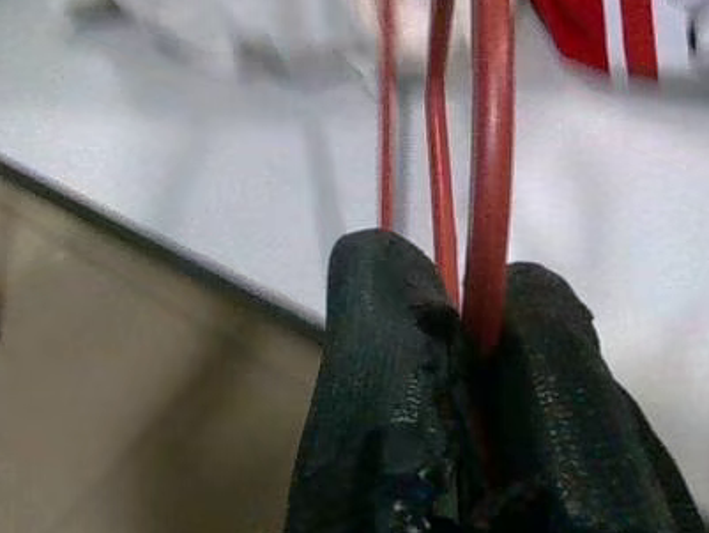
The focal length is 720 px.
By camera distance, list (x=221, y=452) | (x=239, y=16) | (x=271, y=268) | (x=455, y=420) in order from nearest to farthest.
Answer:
(x=455, y=420), (x=271, y=268), (x=239, y=16), (x=221, y=452)

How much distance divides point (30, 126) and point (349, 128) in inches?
4.79

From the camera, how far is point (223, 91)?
26.5 cm

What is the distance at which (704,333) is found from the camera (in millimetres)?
171

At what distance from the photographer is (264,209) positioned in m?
0.224

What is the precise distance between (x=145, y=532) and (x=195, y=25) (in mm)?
785

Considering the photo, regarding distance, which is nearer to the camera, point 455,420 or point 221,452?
point 455,420

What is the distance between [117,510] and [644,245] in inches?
35.30

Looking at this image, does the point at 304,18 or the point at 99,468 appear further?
the point at 99,468

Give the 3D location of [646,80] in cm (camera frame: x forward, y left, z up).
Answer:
(23.0, -9.8, 6.2)

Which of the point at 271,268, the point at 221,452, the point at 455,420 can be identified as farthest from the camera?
the point at 221,452

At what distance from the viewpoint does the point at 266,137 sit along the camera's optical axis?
0.246 m

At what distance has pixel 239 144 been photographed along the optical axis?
0.246m

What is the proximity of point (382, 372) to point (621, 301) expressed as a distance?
0.134m

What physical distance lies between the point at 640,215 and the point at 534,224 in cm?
3.0

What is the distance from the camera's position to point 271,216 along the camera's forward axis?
0.221 metres

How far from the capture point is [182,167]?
0.243m

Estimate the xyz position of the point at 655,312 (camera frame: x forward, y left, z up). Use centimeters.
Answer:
(17.8, -7.6, -1.2)

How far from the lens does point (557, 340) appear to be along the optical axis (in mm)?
70

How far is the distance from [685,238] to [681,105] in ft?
0.194

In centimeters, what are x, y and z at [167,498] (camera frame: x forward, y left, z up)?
(94.0, 23.5, -29.1)

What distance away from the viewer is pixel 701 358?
0.168 meters

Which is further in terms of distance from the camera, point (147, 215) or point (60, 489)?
point (60, 489)
